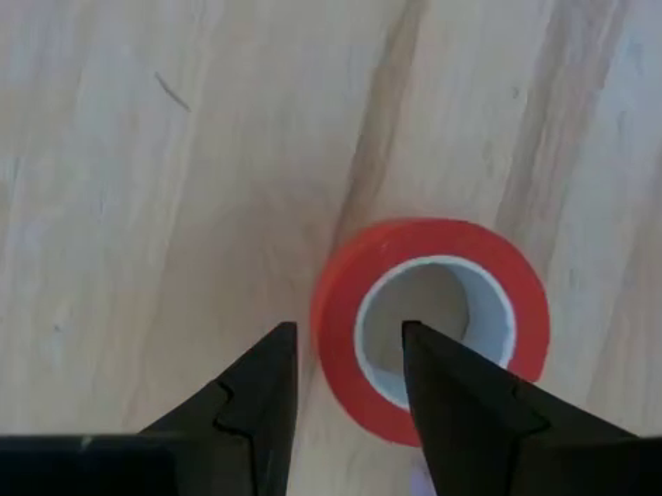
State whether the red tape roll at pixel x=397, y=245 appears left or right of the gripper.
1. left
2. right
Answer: 2.
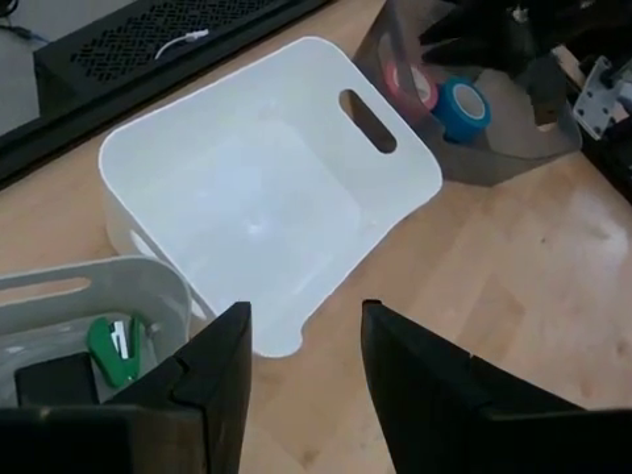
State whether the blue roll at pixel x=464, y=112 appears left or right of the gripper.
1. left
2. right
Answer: 2.
